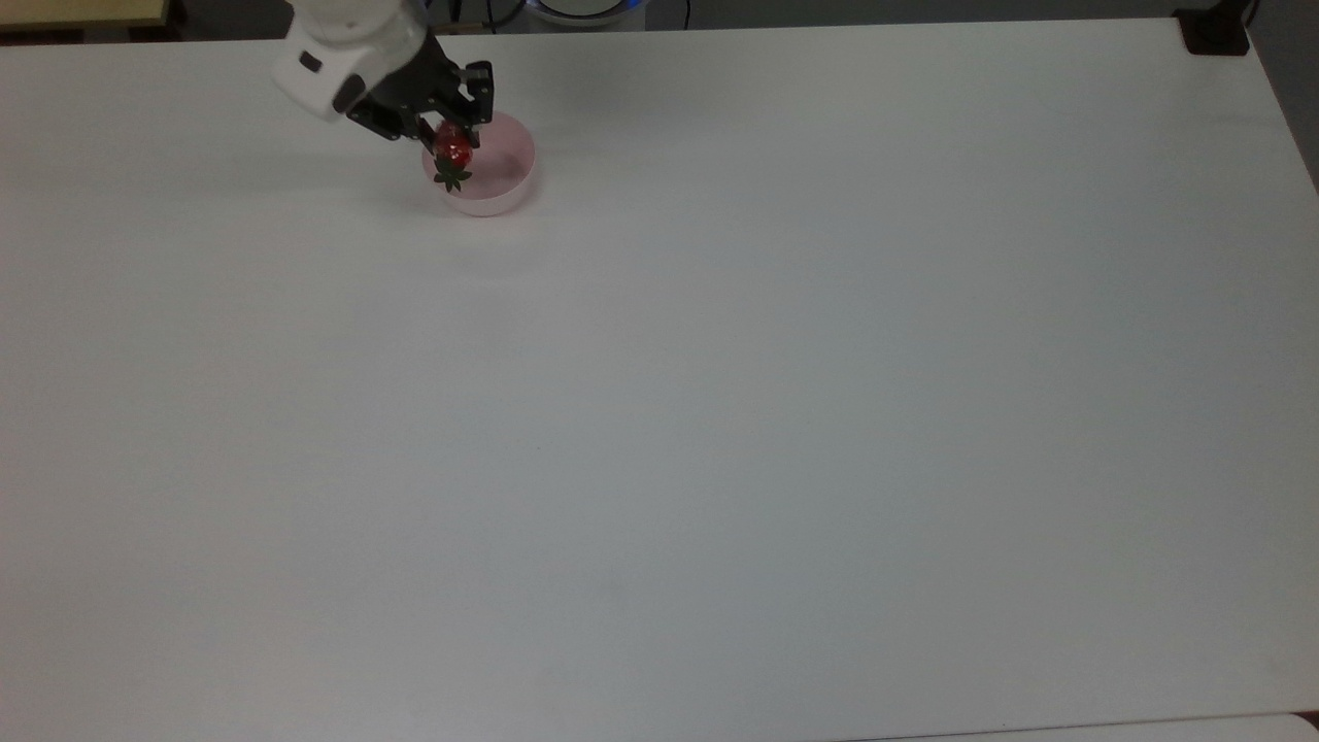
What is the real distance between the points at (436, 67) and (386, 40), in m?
0.077
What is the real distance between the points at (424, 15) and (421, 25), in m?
0.008
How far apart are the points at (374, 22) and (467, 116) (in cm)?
18.8
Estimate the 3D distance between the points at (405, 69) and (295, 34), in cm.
8.4
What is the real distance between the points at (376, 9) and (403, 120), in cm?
17.1
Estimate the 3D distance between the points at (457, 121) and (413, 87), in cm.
9.5
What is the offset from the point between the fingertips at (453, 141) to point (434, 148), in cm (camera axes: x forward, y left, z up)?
-0.8, 1.7, -0.9
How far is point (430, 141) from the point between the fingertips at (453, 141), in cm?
2.7
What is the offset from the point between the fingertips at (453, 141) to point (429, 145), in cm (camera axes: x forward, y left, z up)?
-1.9, 2.0, -0.9
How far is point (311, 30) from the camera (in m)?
0.678
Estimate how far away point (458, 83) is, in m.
0.804
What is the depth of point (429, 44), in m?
0.750
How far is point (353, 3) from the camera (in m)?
0.652
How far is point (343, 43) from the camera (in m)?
0.683
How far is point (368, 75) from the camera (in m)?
0.710
